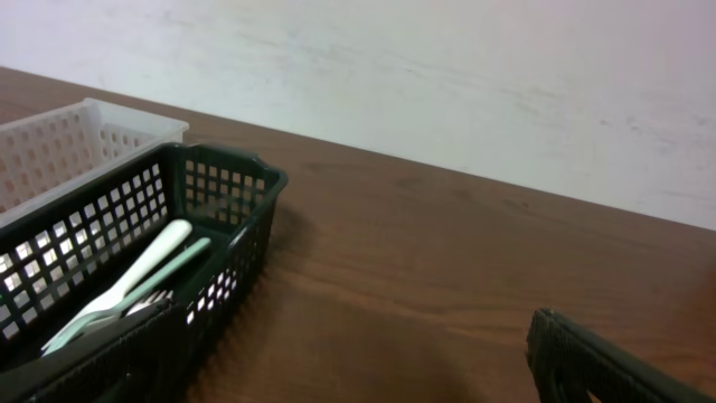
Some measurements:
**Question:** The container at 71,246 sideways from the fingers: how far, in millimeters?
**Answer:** left by 202 mm

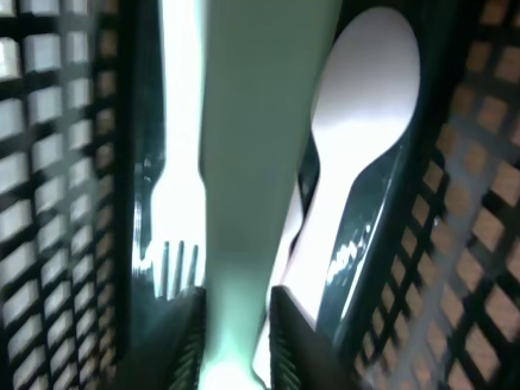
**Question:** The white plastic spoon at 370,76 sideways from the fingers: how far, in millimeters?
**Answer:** right by 44 mm

